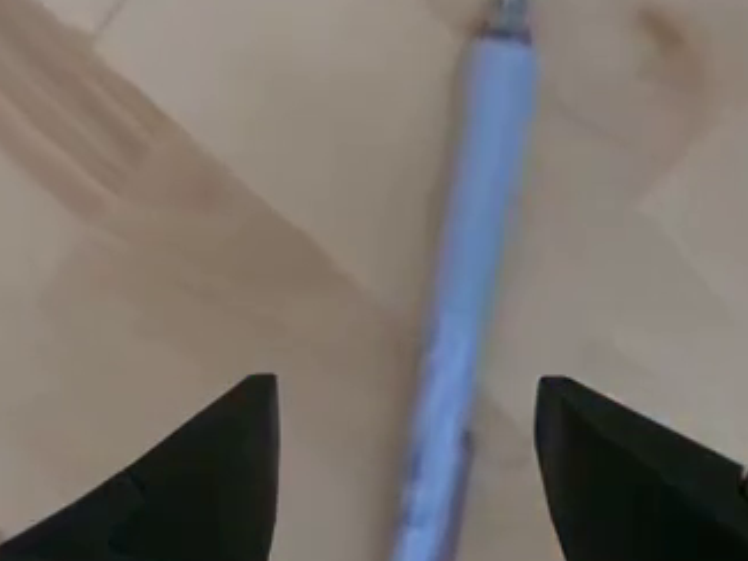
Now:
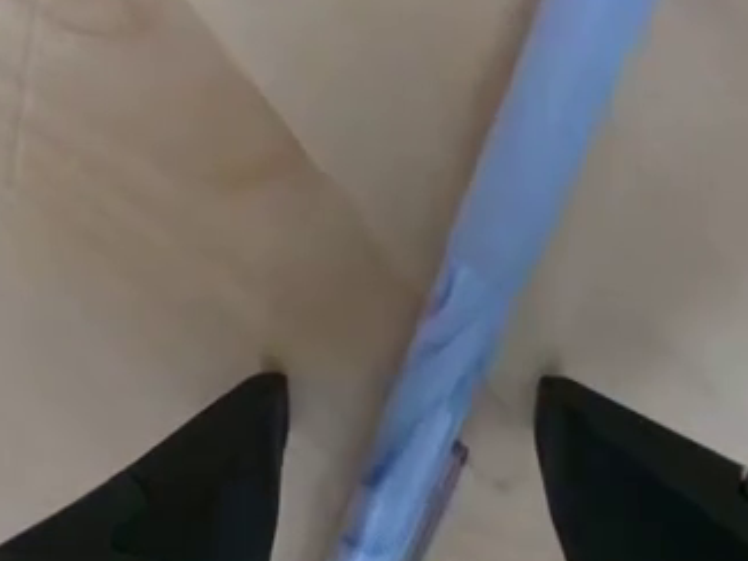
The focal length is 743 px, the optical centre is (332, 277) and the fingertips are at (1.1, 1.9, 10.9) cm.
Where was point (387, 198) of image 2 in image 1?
[389, 279]
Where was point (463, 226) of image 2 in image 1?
[440, 286]
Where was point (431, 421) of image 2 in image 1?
[441, 423]
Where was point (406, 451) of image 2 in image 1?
[429, 447]
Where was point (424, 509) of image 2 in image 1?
[451, 489]
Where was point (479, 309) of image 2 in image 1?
[462, 335]
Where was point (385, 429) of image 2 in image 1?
[413, 436]
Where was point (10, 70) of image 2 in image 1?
[135, 238]
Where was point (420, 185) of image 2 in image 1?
[407, 266]
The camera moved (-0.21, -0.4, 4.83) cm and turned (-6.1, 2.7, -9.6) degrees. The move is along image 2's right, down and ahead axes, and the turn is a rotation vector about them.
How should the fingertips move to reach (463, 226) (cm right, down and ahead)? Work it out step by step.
In image 1: (440, 286)
Lens distortion: small
With the camera's turn undone = (440, 286) rotated by (6.1, -2.7, 9.6) degrees = (408, 222)
Parallax in x = 408 - 463 = -55 px
Pixels from centre = 408 - 332 = 76 px
Depth = (focal length * move right - pixels from centre * move ahead) / parallax = (743 * (-0.21) - 76 * 4.83) / (-55) = (-156.03 - 367.08) / (-55) = -523.11 / (-55) = 9.5 cm
Right of the camera = (x - centre x) * depth / focal length = (463 - 332) * 9.5 / 743 = 1.7 cm
Down from the camera = (y - centre y) * depth / focal length = (226 - 277) * 9.5 / 743 = -0.7 cm
Offset = (right, down, depth) - fingertips = (1.7, -0.7, 9.5) - (1.1, 1.9, 10.9) = (0.6, -2.6, -1.4) cm
Between the fingers? no
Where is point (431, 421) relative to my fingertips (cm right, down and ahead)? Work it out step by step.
In image 1: (441, 423)
Lens distortion: small
With the camera's turn undone = (441, 423) rotated by (6.1, -2.7, 9.6) degrees = (385, 355)
Parallax in y = 355 - 421 = -66 px
Pixels from centre = 355 - 277 = 78 px
Depth = (focal length * move down - pixels from centre * move ahead) / parallax = (743 * (-0.4) - 78 * 4.83) / (-66) = (-297.2 - 376.74) / (-66) = -673.94 / (-66) = 10.2 cm
Right of the camera = (x - centre x) * depth / focal length = (431 - 332) * 10.2 / 743 = 1.4 cm
Down from the camera = (y - centre y) * depth / focal length = (421 - 277) * 10.2 / 743 = 2.0 cm
Offset = (right, down, depth) - fingertips = (1.4, 2.0, 10.2) - (1.1, 1.9, 10.9) = (0.3, 0.1, -0.7) cm
Between the fingers? yes
